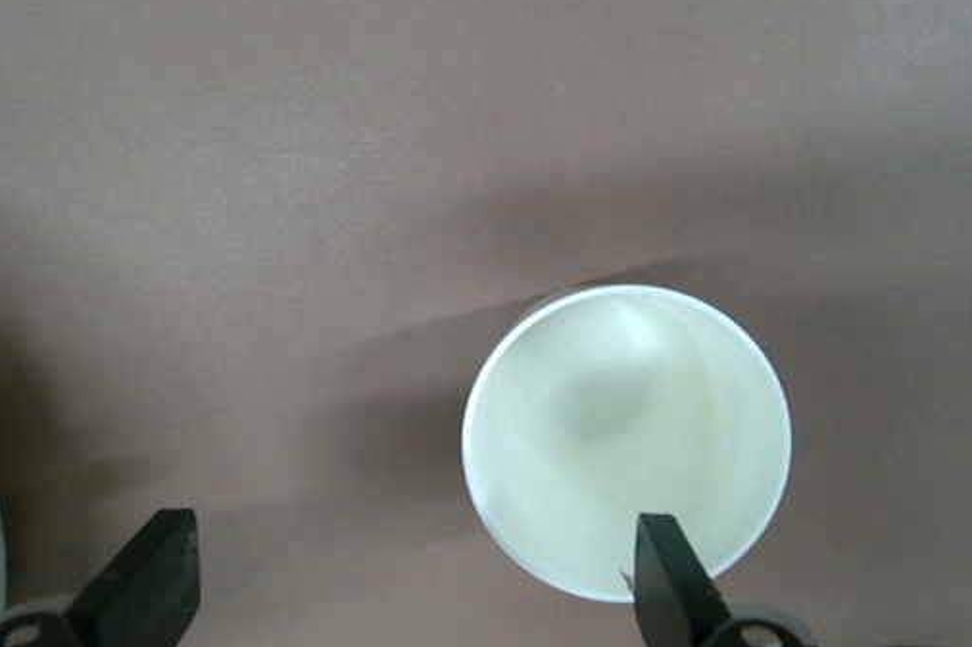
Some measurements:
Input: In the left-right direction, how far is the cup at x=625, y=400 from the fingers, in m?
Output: right by 0.07 m
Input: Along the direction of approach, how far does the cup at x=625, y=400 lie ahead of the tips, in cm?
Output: roughly 9 cm
